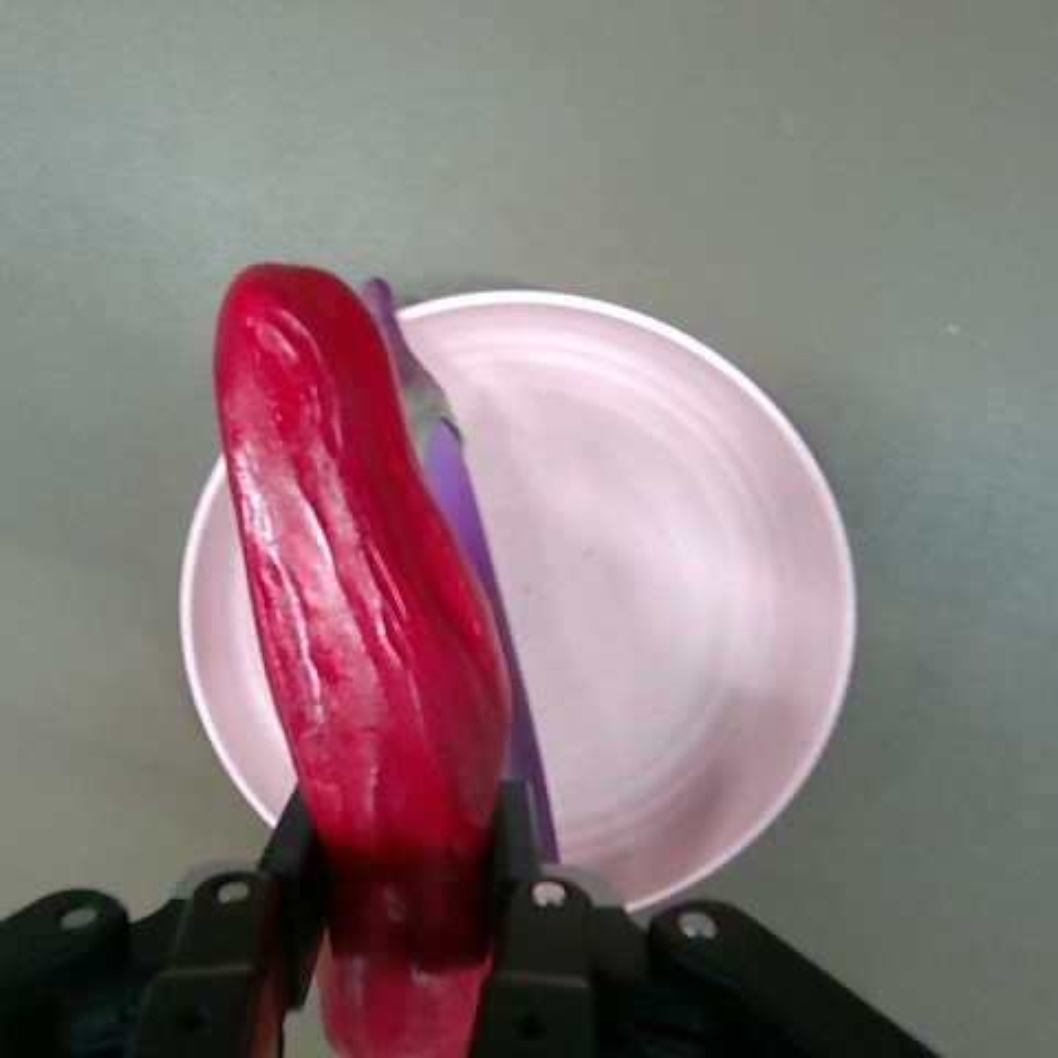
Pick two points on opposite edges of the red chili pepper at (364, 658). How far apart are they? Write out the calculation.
Actual span ~ 3.5 cm
Edge pixels: (266, 676), (494, 635)
Apparent span = sqrt((494 - 266)**2 + (676 - 635)**2) = 232 px
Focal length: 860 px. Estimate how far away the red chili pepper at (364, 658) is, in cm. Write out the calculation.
Depth = focal length * actual span / apparent span = 860 * 3.5 / 232 = 13.0 cm
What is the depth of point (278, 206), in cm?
25.2
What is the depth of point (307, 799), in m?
0.13
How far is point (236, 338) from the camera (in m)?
0.12
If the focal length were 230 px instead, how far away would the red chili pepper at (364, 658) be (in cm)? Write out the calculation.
Depth = focal length * actual span / apparent span = 230 * 3.5 / 232 = 3.5 cm
